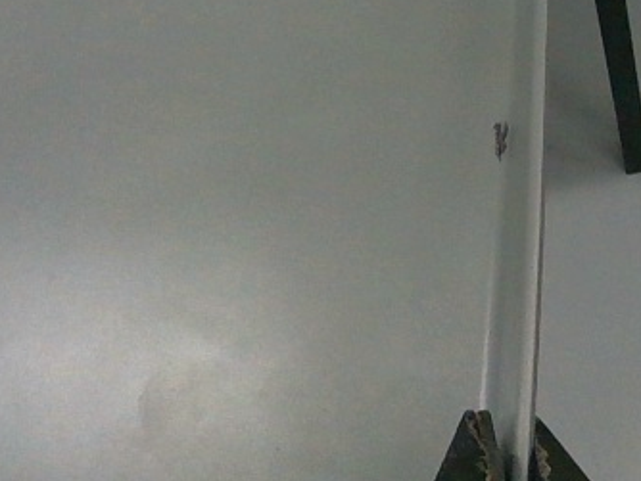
Verify: the surface at (219,474) has smaller depth from the camera than the surface at (352,77). (yes/no) Answer: yes
Verify: the tray at pixel (141,271) has smaller depth from the camera than the surface at (436,292). (yes/no) Answer: no
Verify: the surface at (315,388) has smaller depth from the camera than the surface at (430,6). (yes/no) Answer: yes
Verify: the surface at (271,284) has smaller depth from the camera than the surface at (87,163). (yes/no) Answer: yes
Measure the straight-line distance from the tray at pixel (141,271) to the surface at (352,77). Use millimeters. Just the number. Answer: 50
